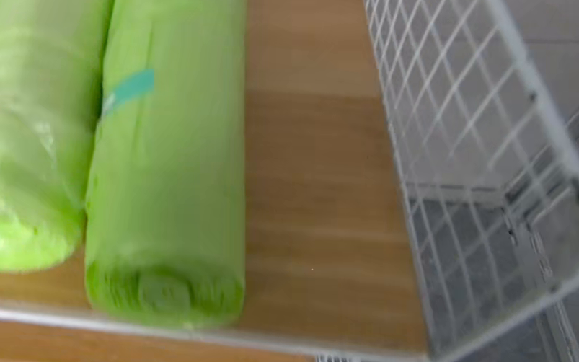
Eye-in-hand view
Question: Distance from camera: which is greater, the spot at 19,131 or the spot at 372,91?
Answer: The spot at 372,91.

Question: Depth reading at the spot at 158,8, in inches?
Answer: 6.2 in.

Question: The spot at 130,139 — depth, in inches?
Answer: 5.3 in.

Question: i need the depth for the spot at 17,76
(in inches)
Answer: 5.2 in.

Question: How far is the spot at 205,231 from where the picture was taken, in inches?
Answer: 5.1 in.

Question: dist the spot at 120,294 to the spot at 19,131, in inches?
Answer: 2.1 in.

